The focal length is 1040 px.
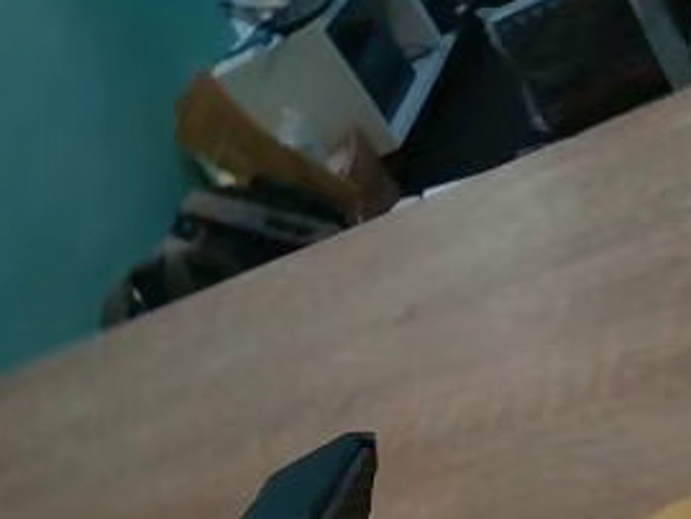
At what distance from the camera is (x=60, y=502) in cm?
62.0

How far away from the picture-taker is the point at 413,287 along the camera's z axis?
54.0 centimetres

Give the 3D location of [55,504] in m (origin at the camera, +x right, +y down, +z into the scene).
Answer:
(-0.165, 0.143, 0.619)

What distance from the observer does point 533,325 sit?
0.438 m

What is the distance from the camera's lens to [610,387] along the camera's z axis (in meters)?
0.371

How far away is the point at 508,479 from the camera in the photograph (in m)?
0.365

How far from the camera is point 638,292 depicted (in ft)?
1.335

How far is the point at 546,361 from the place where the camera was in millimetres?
410

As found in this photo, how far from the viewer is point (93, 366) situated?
2.562 feet

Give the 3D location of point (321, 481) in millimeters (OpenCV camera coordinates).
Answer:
(-2, 20, 93)

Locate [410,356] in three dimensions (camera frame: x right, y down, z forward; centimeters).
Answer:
(3.1, 4.6, 48.2)

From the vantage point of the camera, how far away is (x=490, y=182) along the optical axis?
58.3 centimetres
